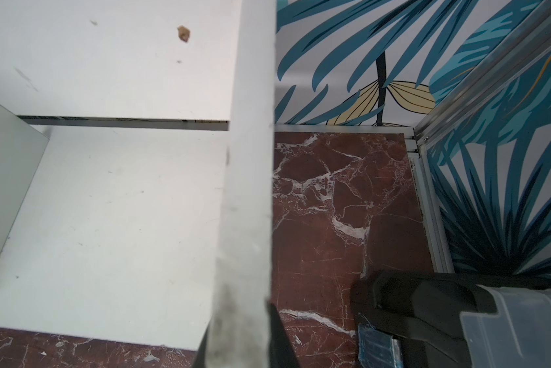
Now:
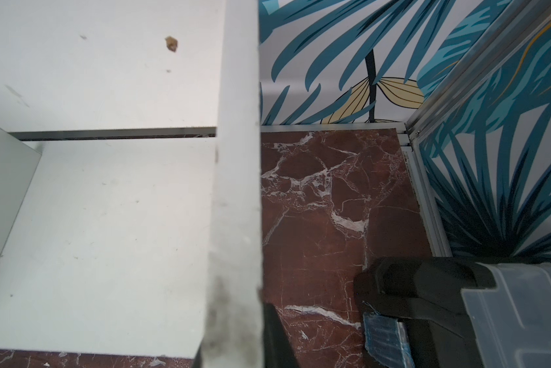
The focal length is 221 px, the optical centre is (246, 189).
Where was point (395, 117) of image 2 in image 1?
[404, 121]
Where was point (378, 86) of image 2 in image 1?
[388, 89]
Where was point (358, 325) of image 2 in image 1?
[352, 333]
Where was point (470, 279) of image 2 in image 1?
[470, 302]
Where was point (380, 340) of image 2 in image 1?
[373, 354]
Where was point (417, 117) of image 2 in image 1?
[427, 122]
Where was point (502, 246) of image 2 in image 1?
[506, 263]
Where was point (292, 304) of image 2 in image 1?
[287, 308]
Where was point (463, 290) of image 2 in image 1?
[462, 314]
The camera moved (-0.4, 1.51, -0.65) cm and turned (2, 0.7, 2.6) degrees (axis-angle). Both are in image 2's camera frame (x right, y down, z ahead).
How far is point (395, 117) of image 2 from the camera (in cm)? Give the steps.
Same point in image 1: (404, 121)
Lens distortion: small
With the camera's turn undone = (404, 121) rotated by (-2, -0.7, -2.6) degrees = (395, 123)
Shift in y = 123 - 117 = 6 px, too small to triangulate
Depth: about 48.9 cm
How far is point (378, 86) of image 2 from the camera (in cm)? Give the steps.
Same point in image 1: (388, 89)
Lens distortion: small, but non-square pixels can throw off triangulation
Depth: about 41.9 cm
